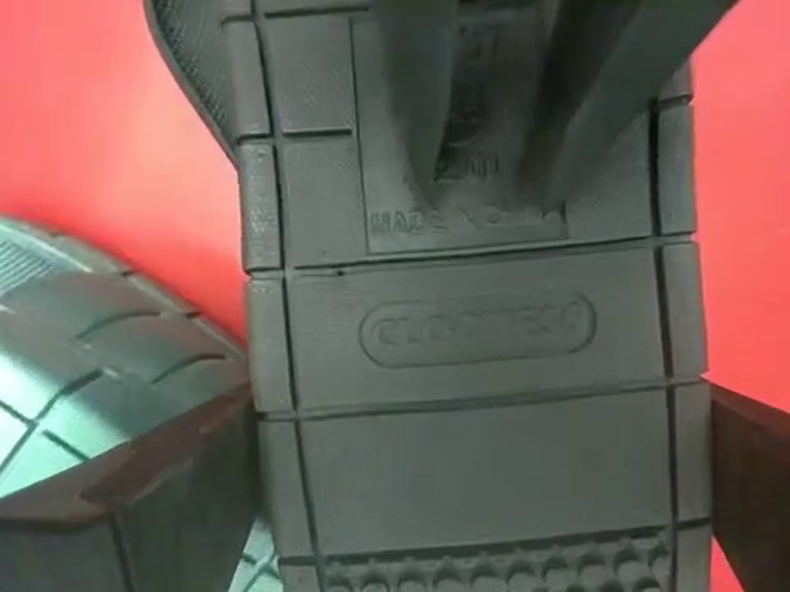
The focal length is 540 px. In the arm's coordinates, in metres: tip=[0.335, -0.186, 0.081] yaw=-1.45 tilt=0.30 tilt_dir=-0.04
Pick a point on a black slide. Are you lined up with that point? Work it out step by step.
Black slide: pixel (474, 410)
Going straight down, the gripper lands at: (481, 389)
Gap right in the image ≈ -0.005 m
Gap up in the image ≈ 0.003 m
Image right, in the arm's axes = (cos(yaw), sin(yaw)) = (cos(-1.45), sin(-1.45)) = (0.121, -0.993)
Image up, in the arm's axes = (-sin(yaw), cos(yaw)) = (0.993, 0.121)
Move = gap right × image right + gap up × image up = -0.005 × (0.121, -0.993) + 0.003 × (0.993, 0.121) = (0.002, 0.005) m
Goal = tip + move = (0.335, -0.186) + (0.002, 0.005) = (0.337, -0.181) m
Distance to move = √(0.002² + 0.005²) = 0.005 m
Lined up (within 0.02 m)? 0.005 < 0.02, so yes
